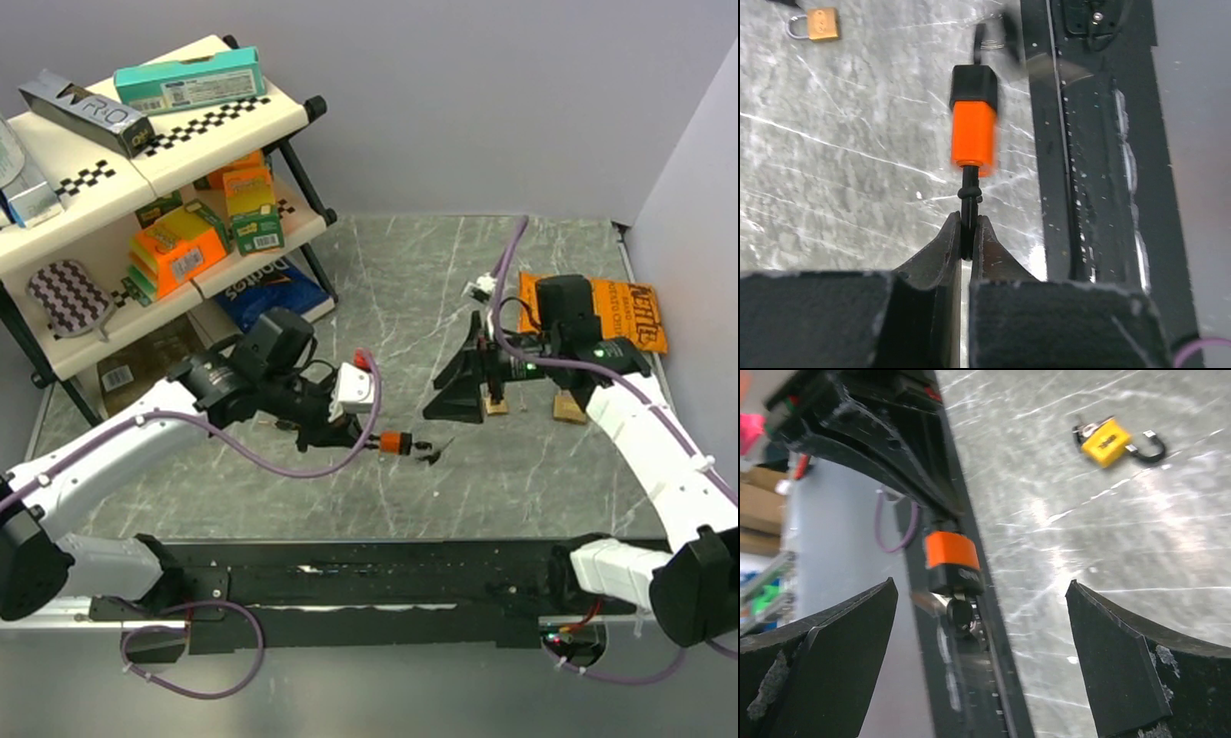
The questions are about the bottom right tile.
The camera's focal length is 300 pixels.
(1) How far sideways must you move the gripper to be aligned with the yellow padlock seen at x=1107, y=444 in mm?
Solution: right 141
(2) How far is the yellow padlock seen at x=1107, y=444 beyond where the jaws currently end, along the gripper axis in mm? Number only.
Solution: 248
